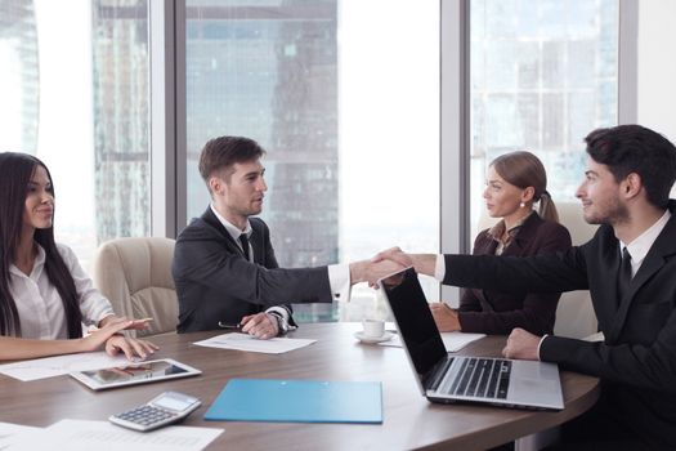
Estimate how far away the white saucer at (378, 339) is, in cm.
222.6
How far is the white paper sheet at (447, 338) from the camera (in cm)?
223.8
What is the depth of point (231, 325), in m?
2.526
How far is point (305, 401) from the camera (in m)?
1.512
